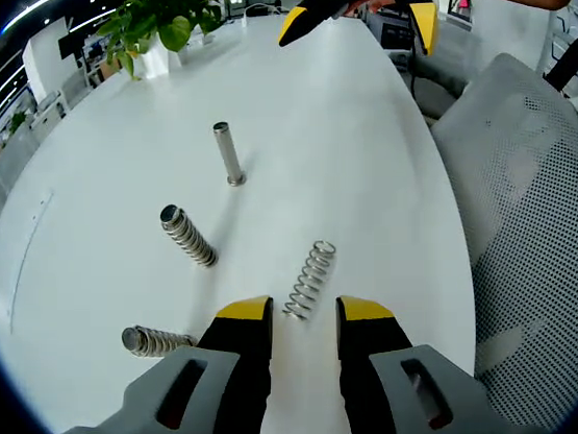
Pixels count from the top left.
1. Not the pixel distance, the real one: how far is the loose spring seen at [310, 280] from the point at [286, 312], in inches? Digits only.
1.0
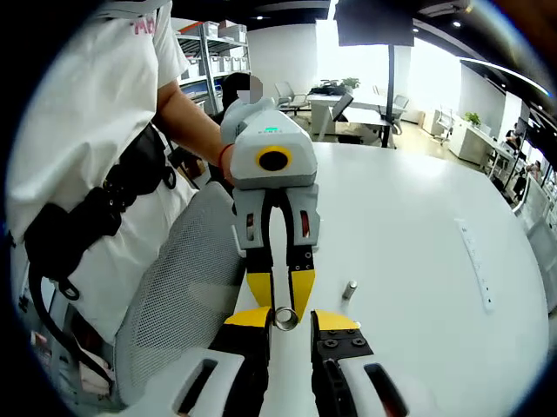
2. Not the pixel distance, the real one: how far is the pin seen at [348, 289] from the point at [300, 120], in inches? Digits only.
140.3
